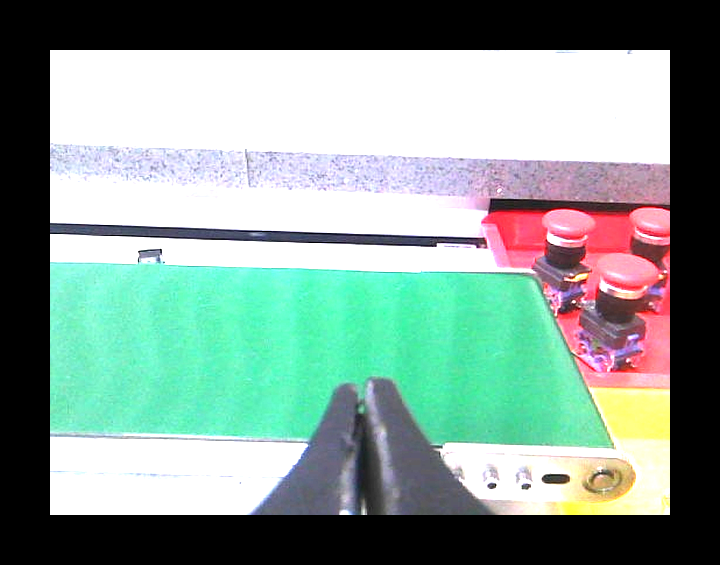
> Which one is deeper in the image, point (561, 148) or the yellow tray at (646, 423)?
Point (561, 148).
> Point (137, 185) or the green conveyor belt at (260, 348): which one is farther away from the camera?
Point (137, 185).
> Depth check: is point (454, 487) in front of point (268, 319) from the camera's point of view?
Yes.
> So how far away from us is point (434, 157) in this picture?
49.6 cm.
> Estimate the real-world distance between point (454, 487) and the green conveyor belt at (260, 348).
23.4 cm.
